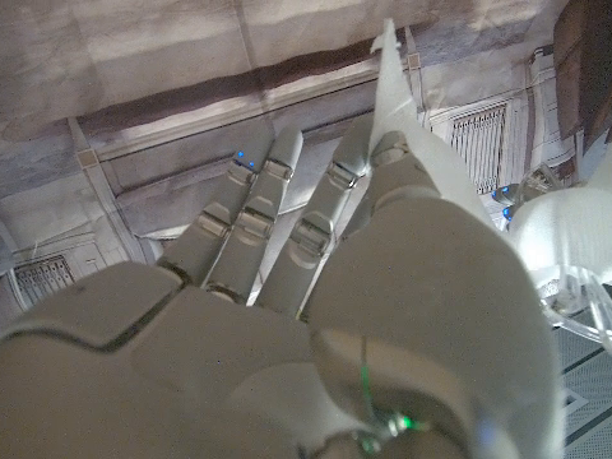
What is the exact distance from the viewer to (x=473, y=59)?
630 mm

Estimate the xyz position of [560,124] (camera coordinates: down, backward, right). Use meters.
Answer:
(-0.246, -0.778, 0.643)

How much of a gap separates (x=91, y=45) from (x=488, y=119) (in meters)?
0.77

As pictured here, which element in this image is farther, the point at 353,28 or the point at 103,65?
the point at 353,28

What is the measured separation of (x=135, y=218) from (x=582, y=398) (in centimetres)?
191.4

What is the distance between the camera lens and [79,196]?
0.45 meters

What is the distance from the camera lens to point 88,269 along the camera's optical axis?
1.556 feet

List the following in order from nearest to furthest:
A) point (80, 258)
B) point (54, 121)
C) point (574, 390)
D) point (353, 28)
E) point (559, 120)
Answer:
point (54, 121) < point (80, 258) < point (353, 28) < point (559, 120) < point (574, 390)

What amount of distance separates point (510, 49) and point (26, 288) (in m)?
1.06

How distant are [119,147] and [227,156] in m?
0.17

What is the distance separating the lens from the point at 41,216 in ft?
1.45

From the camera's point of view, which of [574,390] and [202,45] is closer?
[202,45]

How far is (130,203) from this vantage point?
1.547ft

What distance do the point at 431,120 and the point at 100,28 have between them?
1.984 feet

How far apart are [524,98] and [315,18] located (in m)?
0.52

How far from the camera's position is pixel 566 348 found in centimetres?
158.0

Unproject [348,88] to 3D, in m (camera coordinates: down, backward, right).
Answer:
(-0.243, -0.547, 0.077)

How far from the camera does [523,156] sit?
0.74m

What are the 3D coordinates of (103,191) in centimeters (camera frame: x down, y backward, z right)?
(-5.8, -45.3, -33.9)

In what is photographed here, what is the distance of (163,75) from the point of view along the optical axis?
0.45m

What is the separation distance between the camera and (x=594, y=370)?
1.46 meters

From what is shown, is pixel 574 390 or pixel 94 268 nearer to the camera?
pixel 94 268

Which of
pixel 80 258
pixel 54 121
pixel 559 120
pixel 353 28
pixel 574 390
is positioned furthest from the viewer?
pixel 574 390
